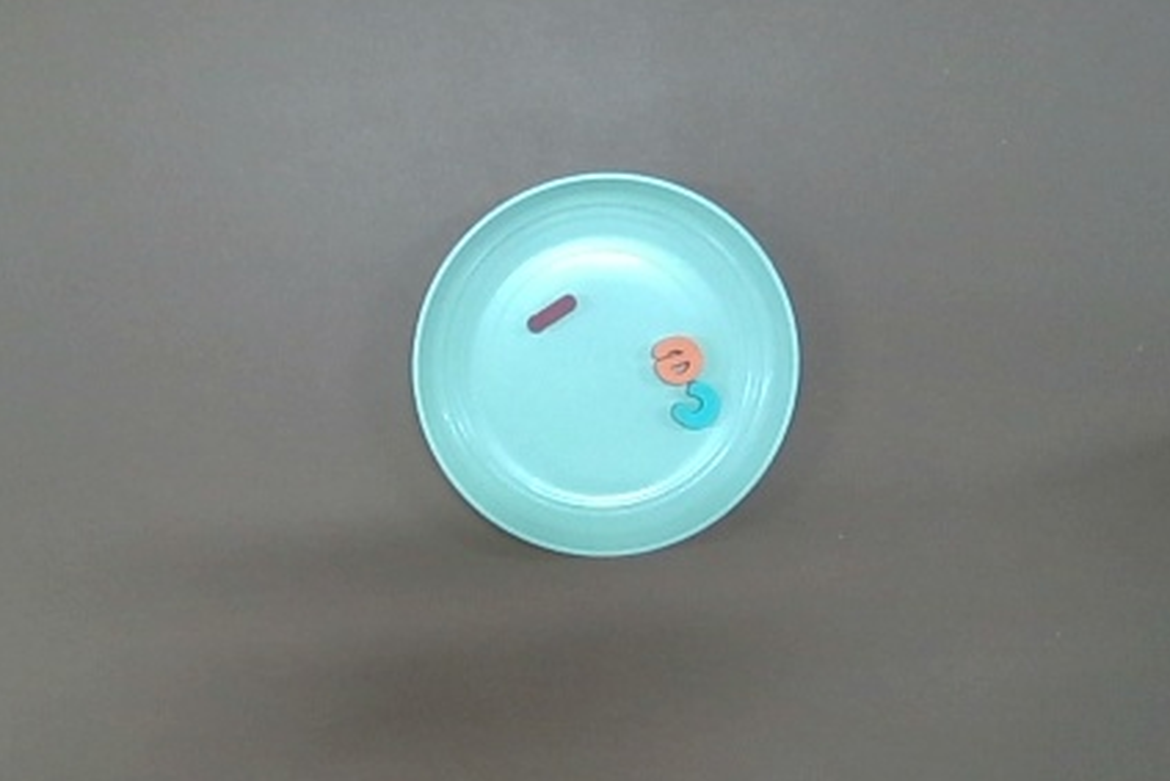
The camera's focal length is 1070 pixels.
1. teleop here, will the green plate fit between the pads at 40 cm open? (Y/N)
Y
